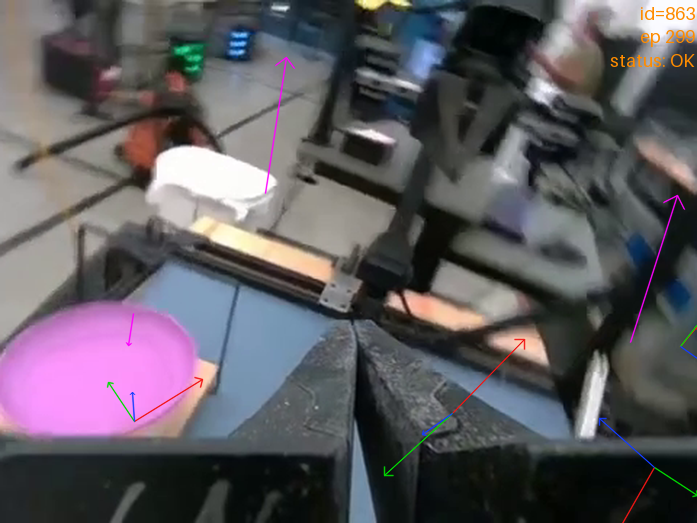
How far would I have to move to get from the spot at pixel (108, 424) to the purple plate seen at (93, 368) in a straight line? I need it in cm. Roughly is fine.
10 centimetres
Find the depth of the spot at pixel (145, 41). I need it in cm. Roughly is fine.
356 centimetres
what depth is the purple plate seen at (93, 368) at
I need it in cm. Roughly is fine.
50 centimetres
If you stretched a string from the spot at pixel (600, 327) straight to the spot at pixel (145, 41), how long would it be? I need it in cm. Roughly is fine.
387 centimetres
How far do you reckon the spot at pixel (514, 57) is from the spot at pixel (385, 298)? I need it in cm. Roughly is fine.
53 centimetres
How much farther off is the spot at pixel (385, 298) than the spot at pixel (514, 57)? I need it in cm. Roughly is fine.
48 centimetres
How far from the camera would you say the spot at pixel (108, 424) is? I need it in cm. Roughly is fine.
43 centimetres
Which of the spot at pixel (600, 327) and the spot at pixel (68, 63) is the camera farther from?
the spot at pixel (68, 63)
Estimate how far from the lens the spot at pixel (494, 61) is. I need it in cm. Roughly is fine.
36 centimetres
